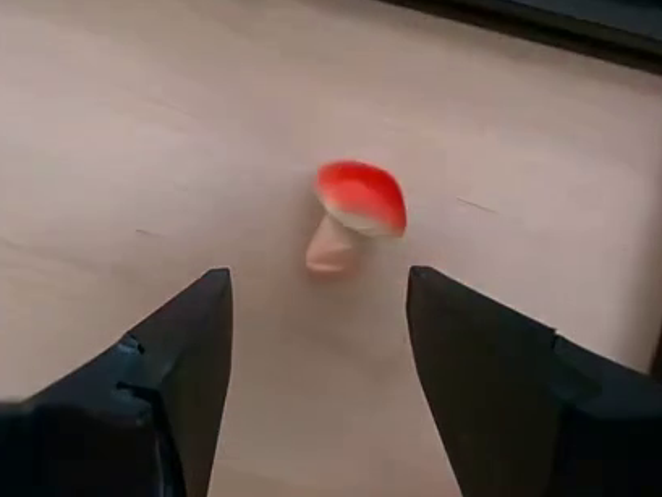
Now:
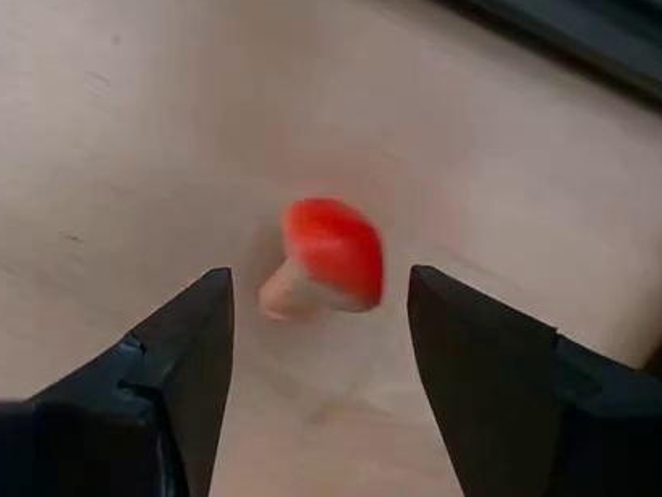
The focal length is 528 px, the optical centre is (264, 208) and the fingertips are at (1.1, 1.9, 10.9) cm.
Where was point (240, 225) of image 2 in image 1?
[285, 194]
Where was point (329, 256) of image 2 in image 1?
[358, 202]
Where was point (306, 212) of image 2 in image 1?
[336, 167]
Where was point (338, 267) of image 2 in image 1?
[366, 209]
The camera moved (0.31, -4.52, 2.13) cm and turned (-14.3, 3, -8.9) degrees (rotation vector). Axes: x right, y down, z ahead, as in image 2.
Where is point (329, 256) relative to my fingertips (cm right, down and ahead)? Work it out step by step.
In image 1: (358, 202)
Lens distortion: small
Without the rotation = (358, 202) rotated by (14.3, -3, 8.9) degrees = (342, 81)
Disparity in y = 81 - 256 = -175 px
Pixels from centre = 81 - 208 = -127 px
Depth = (focal length × move down - pixels from centre × move ahead) / disparity = (528 × (-4.52) - (-127) × 2.13) / (-175) = (-2386.56 - (-270.51)) / (-175) = -2116.05 / (-175) = 12.1 cm
Right of the camera = (x - centre x) × depth / focal length = (329 - 264) × 12.1 / 528 = 1.5 cm
Down from the camera = (y - centre y) × depth / focal length = (256 - 208) × 12.1 / 528 = 1.1 cm
Offset = (right, down, depth) - fingertips = (1.5, 1.1, 12.1) - (1.1, 1.9, 10.9) = (0.4, -0.8, 1.2) cm
Between the fingers? maybe
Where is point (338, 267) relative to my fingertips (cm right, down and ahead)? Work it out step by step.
In image 1: (366, 209)
Lens distortion: small
Without the rotation = (366, 209) rotated by (14.3, -3, 8.9) degrees = (349, 90)
Disparity in y = 90 - 267 = -177 px
Pixels from centre = 90 - 208 = -118 px
Depth = (focal length × move down - pixels from centre × move ahead) / disparity = (528 × (-4.52) - (-118) × 2.13) / (-177) = (-2386.56 - (-251.34)) / (-177) = -2135.22 / (-177) = 12.1 cm
Right of the camera = (x - centre x) × depth / focal length = (338 - 264) × 12.1 / 528 = 1.7 cm
Down from the camera = (y - centre y) × depth / focal length = (267 - 208) × 12.1 / 528 = 1.4 cm
Offset = (right, down, depth) - fingertips = (1.7, 1.4, 12.1) - (1.1, 1.9, 10.9) = (0.6, -0.5, 1.2) cm
Between the fingers? maybe
